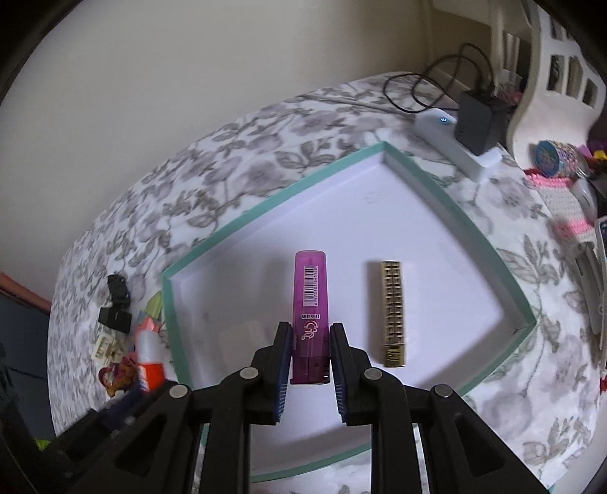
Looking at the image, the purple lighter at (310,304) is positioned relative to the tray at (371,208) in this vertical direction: down.
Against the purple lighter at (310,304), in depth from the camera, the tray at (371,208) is farther.
